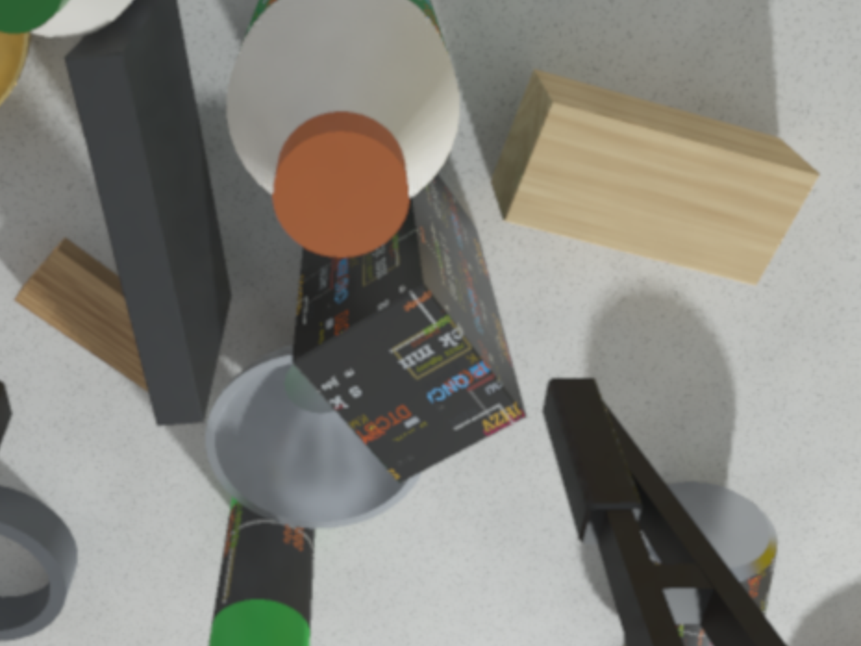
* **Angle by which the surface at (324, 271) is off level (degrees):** 90 degrees
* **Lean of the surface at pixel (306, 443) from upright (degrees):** 39 degrees
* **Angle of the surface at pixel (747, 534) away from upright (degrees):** 0 degrees
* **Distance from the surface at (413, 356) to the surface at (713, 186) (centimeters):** 15 centimetres
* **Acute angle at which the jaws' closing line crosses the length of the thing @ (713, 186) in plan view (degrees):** 15 degrees
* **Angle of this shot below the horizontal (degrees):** 57 degrees
